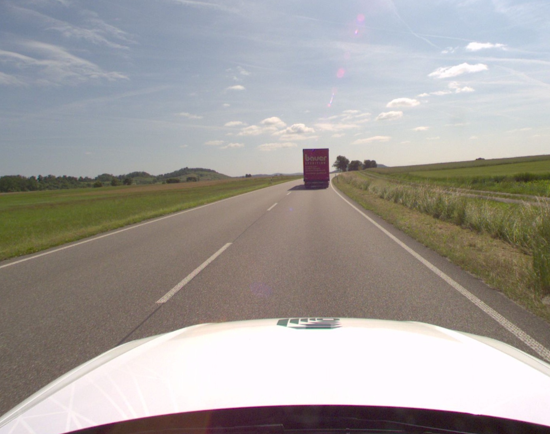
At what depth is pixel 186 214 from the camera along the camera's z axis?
1576cm

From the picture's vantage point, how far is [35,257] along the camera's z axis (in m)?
8.06

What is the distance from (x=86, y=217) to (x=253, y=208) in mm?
16958

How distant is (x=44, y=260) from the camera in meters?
7.75

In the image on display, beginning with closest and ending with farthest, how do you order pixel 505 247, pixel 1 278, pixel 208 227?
pixel 1 278 < pixel 505 247 < pixel 208 227

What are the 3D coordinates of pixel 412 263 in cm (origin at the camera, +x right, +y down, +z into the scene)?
(234, 76, 643)

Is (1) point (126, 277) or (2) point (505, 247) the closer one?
(1) point (126, 277)

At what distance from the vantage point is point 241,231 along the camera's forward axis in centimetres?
1061

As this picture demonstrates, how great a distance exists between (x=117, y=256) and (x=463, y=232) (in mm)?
7889

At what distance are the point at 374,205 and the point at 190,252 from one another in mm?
11010

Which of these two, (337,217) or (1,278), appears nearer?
(1,278)

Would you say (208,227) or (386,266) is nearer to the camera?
(386,266)

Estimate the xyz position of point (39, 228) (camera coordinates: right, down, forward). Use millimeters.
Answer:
(-13145, 540, 22890)

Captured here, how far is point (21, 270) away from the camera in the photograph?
23.3ft

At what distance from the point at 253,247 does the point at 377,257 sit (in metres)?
2.59

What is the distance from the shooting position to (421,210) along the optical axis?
1454 centimetres

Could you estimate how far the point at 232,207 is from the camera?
1842 centimetres

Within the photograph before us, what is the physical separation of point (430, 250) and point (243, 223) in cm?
622

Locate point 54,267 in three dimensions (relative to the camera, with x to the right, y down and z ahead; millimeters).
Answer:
(-3852, 836, 7216)

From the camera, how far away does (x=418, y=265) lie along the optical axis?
6355 millimetres

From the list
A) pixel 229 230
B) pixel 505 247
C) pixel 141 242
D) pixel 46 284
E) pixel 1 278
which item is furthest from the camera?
pixel 229 230

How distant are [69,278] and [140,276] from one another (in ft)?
3.61

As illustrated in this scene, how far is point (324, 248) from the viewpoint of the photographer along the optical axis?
7.85 meters
